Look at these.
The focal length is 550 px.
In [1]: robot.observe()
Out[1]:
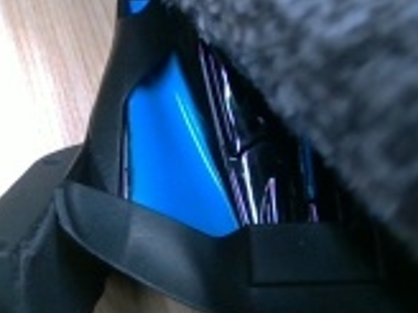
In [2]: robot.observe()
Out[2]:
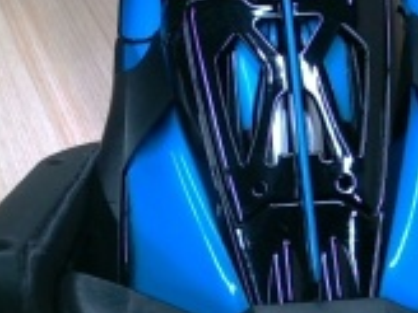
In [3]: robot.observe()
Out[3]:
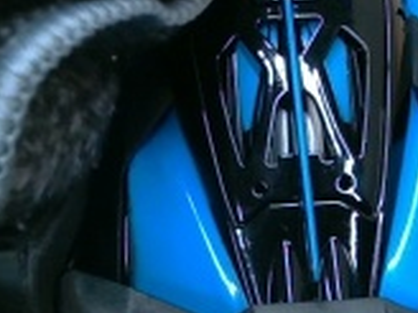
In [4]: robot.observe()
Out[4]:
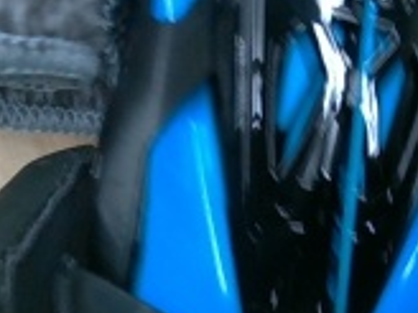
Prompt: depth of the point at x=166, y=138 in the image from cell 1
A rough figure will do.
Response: roughly 80 mm

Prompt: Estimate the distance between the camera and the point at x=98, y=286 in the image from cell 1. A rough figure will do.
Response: roughly 96 mm

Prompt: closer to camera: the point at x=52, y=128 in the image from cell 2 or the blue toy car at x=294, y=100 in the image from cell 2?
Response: the blue toy car at x=294, y=100 in the image from cell 2

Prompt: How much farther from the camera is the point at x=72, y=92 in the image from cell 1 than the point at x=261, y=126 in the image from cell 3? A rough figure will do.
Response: 46 mm

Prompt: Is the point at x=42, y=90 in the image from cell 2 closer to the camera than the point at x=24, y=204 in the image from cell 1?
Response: no

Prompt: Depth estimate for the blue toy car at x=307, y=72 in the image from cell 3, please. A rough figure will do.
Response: roughly 80 mm

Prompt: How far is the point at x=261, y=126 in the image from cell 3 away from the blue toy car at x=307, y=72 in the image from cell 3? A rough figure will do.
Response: roughly 11 mm

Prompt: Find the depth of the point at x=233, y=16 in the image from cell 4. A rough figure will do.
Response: roughly 73 mm

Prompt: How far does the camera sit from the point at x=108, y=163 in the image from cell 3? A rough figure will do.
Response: roughly 82 mm

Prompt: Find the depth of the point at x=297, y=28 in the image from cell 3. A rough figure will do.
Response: roughly 82 mm

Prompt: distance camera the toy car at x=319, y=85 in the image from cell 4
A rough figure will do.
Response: roughly 73 mm

